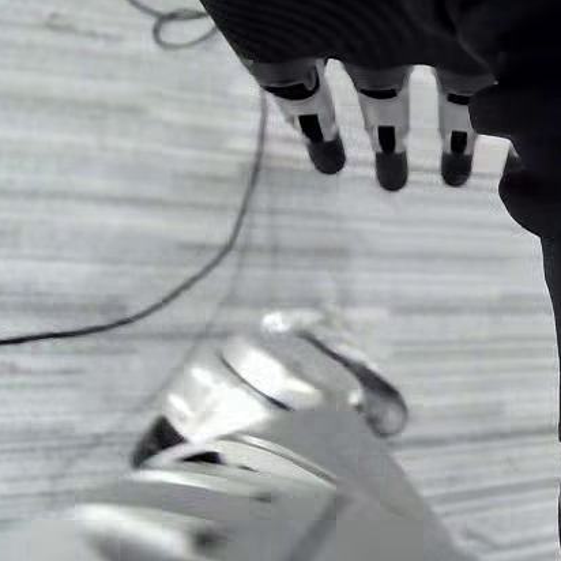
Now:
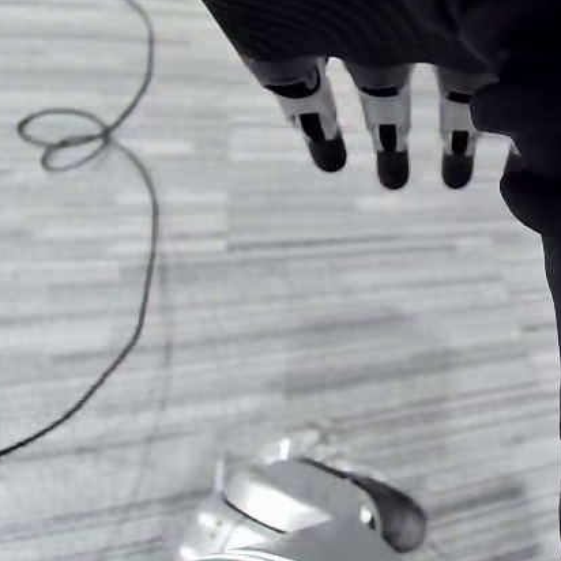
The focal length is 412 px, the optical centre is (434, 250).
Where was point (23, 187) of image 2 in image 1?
[135, 58]
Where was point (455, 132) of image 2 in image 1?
on the gripper
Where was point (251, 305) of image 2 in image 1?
[360, 223]
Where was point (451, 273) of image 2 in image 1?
hidden
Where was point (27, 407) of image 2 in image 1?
[161, 288]
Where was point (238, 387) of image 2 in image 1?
[350, 298]
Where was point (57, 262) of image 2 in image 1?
[177, 147]
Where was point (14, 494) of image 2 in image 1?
[154, 367]
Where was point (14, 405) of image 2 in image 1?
[148, 283]
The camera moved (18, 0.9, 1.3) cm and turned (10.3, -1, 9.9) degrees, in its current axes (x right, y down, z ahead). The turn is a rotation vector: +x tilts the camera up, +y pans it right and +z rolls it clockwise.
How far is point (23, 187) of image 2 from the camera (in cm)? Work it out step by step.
Match in image 1: (135, 58)
Lens distortion: small
Corrected for the turn = (135, 58) rotated by (-10.3, 1, -9.9) degrees = (141, 192)
Shift in x = 141 - 23 = 118 px
Pixels from centre = 141 - 434 = -293 px
Depth = (focal length * move right - pixels from centre * move ahead) / shift = (412 * 18 - (-293) * 1.3) / 118 = (7416 - (-380.9)) / 118 = 7796.9 / 118 = 66.1 cm
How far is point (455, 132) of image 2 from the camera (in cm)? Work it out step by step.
Match in image 1: it moves with the camera, so can't triangulate
Estimated depth ≈ 17.0 cm
